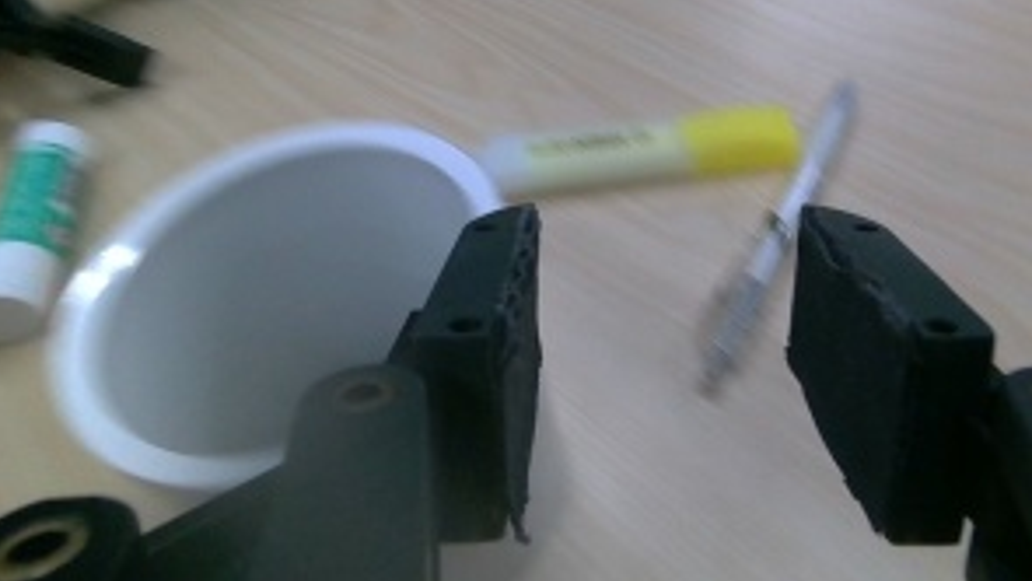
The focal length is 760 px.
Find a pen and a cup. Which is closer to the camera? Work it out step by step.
Pen: pixel (771, 236), depth ≈ 25.2 cm
Cup: pixel (264, 288), depth ≈ 20.5 cm
Comparison: 20.5 < 25.2
Answer: cup
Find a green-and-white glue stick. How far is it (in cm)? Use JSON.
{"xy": [26, 225], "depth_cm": 27.4}
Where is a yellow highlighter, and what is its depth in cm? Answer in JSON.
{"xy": [648, 148], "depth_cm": 27.6}
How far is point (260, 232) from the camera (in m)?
0.197
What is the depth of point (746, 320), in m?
0.233
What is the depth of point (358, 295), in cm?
22.4
